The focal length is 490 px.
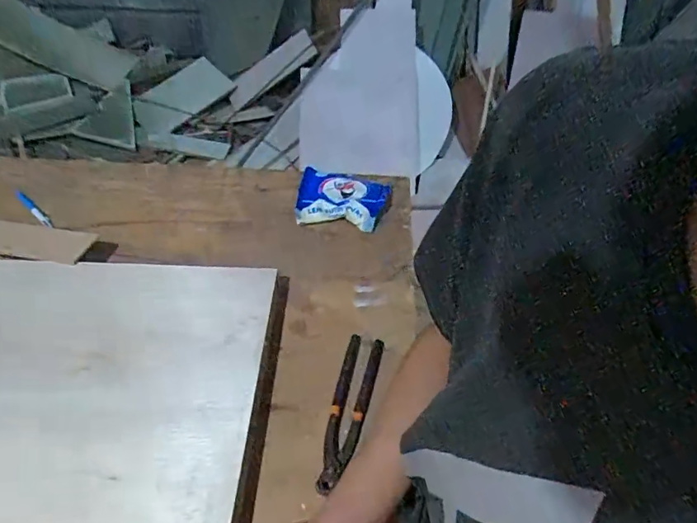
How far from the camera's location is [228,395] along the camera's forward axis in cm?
60.7

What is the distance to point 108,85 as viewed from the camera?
2332 millimetres

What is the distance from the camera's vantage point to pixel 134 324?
0.67m

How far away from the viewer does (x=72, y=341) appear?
663 millimetres

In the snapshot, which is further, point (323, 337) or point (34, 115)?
point (34, 115)

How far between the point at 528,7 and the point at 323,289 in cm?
197.1

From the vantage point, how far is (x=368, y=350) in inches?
28.03

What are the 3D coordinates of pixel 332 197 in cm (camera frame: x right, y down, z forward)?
(-3.1, -11.8, 89.3)

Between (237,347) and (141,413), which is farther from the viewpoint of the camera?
(237,347)

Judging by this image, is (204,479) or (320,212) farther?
(320,212)

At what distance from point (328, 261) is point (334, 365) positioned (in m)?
0.19

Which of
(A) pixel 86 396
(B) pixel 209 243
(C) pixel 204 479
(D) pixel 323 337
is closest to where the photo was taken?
(C) pixel 204 479

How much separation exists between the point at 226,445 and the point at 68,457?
18.4cm

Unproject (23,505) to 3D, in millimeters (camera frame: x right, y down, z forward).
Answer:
(-360, 270, 538)

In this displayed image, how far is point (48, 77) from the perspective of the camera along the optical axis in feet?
6.79

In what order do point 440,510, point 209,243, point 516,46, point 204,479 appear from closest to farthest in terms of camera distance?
point 440,510, point 204,479, point 209,243, point 516,46

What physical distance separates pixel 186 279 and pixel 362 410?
32.4cm

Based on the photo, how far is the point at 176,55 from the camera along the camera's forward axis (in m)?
2.15

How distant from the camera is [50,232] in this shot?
823mm

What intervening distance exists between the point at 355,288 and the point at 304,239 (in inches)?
5.37

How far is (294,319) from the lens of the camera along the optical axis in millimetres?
729

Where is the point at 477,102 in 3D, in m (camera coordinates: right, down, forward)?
(0.599, -0.740, 2.265)

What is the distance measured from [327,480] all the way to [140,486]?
209 mm
